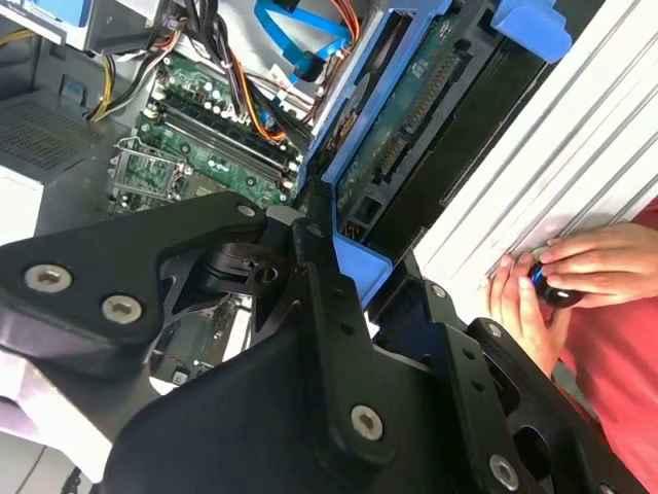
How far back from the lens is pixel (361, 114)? ~0.153 meters.
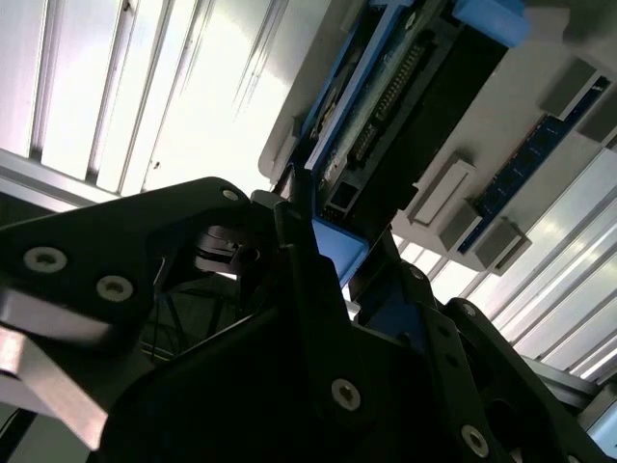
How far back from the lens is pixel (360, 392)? ~0.065 meters.
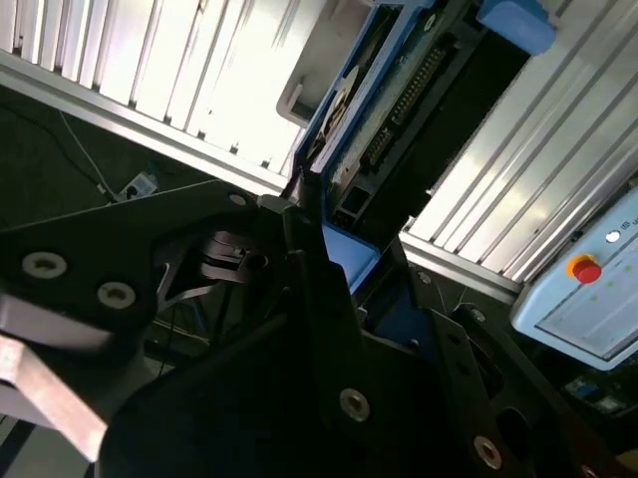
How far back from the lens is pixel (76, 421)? ~0.060 meters.
